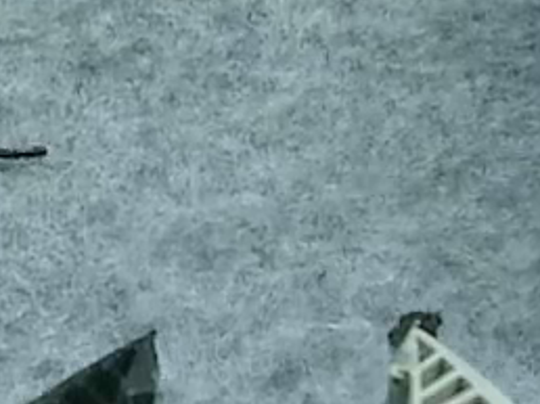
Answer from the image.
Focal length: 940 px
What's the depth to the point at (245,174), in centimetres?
about 19.5 cm

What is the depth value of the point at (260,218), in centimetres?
about 19.3 cm

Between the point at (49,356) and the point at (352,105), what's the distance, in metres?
about 0.081 m

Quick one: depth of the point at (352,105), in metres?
about 0.196 m

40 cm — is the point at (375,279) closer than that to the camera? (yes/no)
yes

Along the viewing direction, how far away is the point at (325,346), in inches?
about 7.3 in

